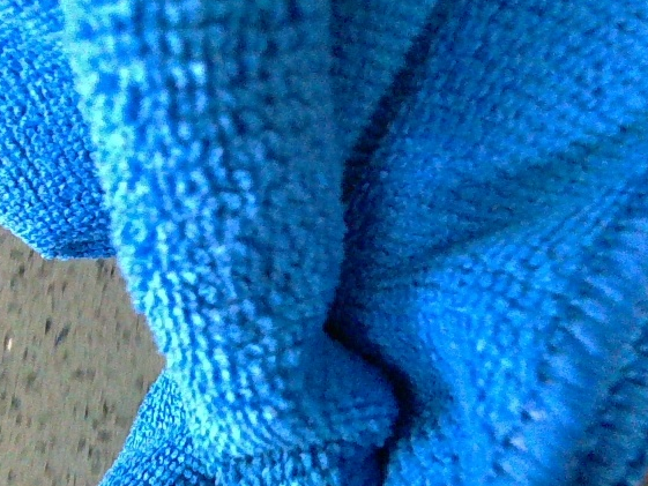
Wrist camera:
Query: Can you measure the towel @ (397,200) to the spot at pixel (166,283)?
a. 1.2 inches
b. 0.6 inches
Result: a
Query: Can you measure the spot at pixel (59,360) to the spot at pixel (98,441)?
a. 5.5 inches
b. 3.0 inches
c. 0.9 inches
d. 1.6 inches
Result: c
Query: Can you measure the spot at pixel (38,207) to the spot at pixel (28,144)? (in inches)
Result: 0.4 inches.
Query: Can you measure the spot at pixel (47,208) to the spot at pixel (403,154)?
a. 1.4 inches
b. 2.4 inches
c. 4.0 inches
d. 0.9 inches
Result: b
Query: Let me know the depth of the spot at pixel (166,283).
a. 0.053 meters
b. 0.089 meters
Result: a
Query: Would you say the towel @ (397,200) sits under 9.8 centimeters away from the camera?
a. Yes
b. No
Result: a
